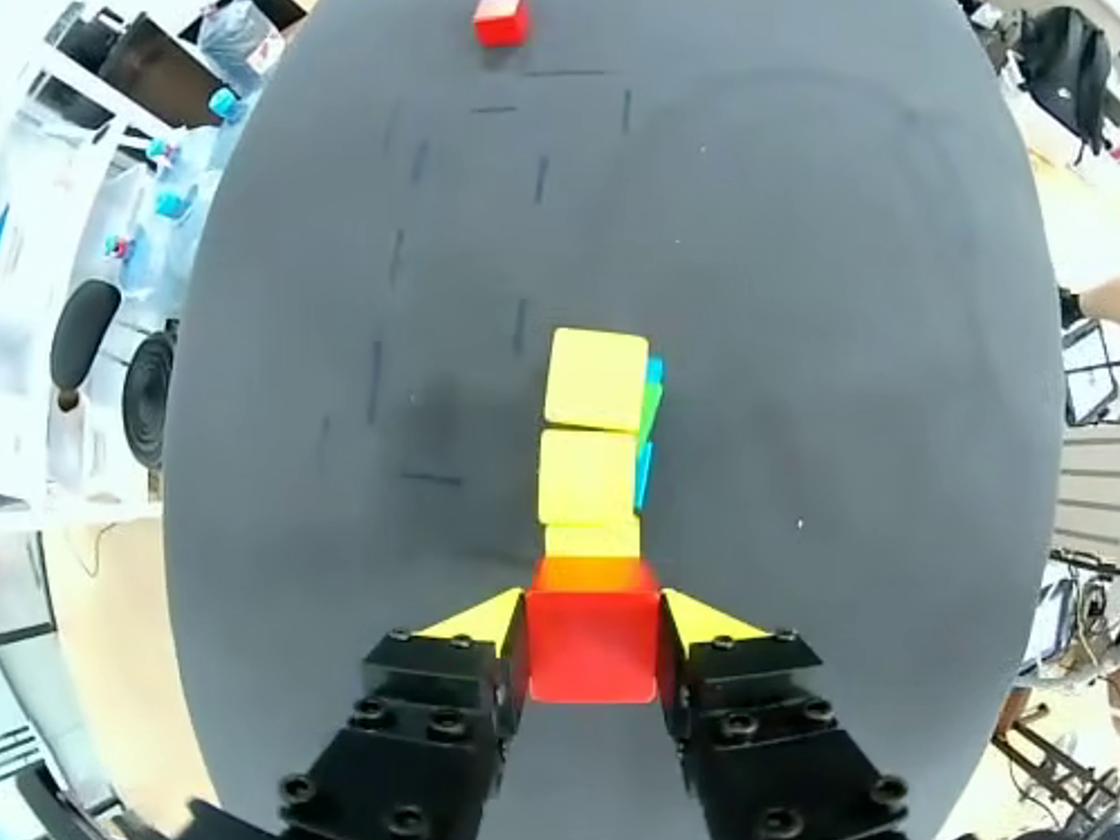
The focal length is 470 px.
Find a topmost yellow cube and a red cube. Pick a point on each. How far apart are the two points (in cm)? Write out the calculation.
Topmost yellow cube: pixel (595, 367), depth ≈ 15.3 cm
Red cube: pixel (501, 19), depth ≈ 23.4 cm
Difference in the image plane ≈ 26.4 cm
Depth difference = 23.4 − 15.3 = 8.1 cm
Total distance = √(difference in the image plane² + depth difference²) = √(26.4² + 8.1²) = 27.6 cm
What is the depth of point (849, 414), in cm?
22.8
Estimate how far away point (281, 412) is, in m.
0.256
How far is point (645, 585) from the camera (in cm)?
10.9
